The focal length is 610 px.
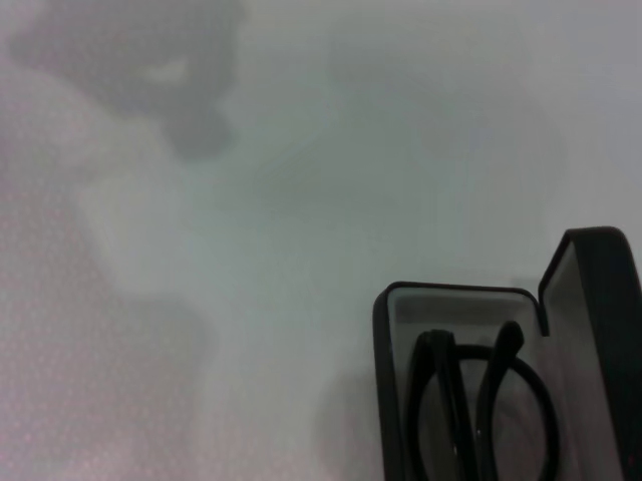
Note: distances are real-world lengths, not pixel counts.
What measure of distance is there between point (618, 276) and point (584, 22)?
0.663 ft

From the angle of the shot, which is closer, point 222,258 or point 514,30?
point 222,258

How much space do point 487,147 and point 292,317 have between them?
0.121m

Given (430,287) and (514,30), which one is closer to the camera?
(430,287)

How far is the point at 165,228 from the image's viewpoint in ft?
0.690

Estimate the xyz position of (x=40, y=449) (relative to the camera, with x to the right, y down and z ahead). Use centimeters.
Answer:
(-8.2, 5.9, 17.5)

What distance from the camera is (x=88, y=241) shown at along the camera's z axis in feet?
0.659

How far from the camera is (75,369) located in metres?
0.185

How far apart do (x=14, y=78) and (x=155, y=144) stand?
5.2cm

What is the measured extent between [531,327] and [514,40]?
0.151 meters

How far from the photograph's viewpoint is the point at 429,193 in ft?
0.822

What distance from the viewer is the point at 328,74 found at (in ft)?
0.845

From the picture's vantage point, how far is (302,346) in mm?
210

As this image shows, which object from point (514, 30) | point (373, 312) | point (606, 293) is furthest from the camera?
point (514, 30)

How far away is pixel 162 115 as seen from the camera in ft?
0.742

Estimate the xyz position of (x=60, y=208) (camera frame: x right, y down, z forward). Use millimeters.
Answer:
(-88, -11, 202)

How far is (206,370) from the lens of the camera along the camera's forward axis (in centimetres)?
19.7

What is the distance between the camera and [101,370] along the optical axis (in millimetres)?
187

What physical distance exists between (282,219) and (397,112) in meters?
0.076

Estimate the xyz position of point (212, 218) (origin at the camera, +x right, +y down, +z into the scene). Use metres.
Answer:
(-0.041, -0.009, 0.217)

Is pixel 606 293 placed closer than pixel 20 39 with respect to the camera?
Yes

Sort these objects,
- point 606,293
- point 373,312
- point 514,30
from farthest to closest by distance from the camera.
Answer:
1. point 514,30
2. point 373,312
3. point 606,293

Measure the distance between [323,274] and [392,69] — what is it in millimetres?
105
